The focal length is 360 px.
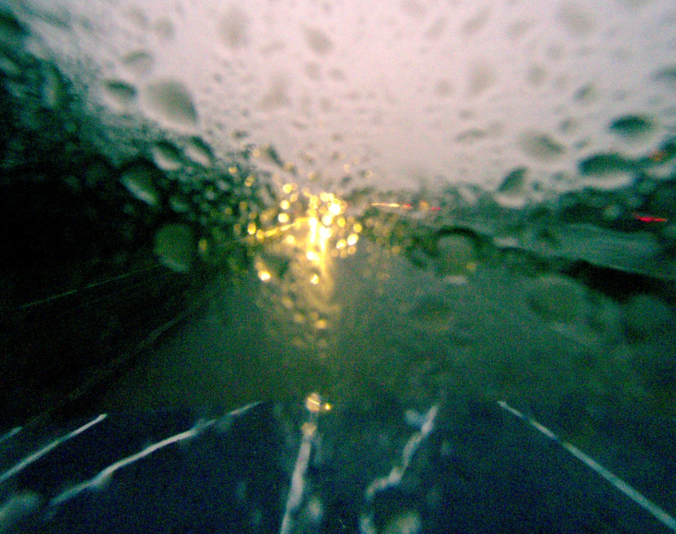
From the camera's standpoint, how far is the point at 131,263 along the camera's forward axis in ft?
44.1

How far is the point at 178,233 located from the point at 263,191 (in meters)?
46.8

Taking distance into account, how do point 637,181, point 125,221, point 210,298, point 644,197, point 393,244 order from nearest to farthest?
point 210,298, point 125,221, point 393,244, point 644,197, point 637,181

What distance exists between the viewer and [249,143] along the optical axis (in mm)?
57658

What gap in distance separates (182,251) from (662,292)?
17.4 meters

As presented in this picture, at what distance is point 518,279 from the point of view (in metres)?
10.0

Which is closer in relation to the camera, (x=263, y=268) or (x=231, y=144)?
(x=263, y=268)

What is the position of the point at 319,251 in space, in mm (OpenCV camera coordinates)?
(-195, -146, 3345)

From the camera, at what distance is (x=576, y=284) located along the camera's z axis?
8.90 meters

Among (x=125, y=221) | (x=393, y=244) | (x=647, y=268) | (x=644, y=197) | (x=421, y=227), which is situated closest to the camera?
(x=647, y=268)

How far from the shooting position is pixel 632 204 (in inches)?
2028

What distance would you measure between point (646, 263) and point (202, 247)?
758 inches

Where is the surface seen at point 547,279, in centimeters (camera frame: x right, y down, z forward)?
(533, 28, 970)

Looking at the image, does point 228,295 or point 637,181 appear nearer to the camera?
point 228,295

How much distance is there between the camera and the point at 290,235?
3007 centimetres

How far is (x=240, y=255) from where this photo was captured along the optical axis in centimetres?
1421

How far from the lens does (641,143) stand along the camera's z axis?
183ft

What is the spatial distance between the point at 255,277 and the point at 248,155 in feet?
178

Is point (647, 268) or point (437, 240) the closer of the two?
point (647, 268)

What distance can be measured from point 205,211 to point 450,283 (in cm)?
2247

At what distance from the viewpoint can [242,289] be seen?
832 cm

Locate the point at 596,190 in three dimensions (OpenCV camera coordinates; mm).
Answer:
(42163, -12730, 60582)

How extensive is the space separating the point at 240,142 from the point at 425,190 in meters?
40.1
